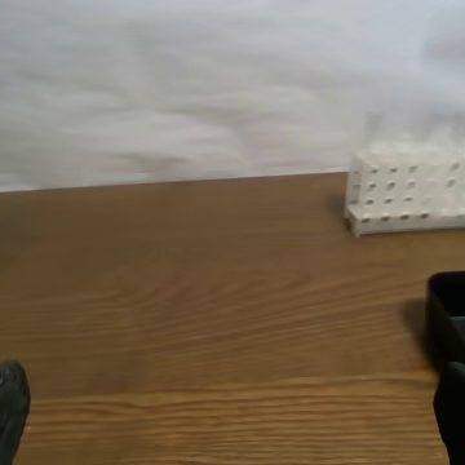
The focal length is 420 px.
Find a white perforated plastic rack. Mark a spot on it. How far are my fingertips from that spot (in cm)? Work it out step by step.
Where the fingertips would meet: at (230, 388), depth ≈ 9.7 cm
White perforated plastic rack: at (423, 186), depth ≈ 44.8 cm
Ahead = object depth - fingertip depth = 44.8 - 9.7 = 35.1 cm
Right of the fingertips ≈ 20.7 cm
Down from the fingertips ≈ -8.7 cm
Total distance = sqrt(ahead^2 + right^2 + down^2) = sqrt(35.1^2 + 20.7^2 + (-8.7)^2) = 41.7 cm
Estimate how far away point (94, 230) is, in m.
0.505
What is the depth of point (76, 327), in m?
0.360
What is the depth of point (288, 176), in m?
0.623
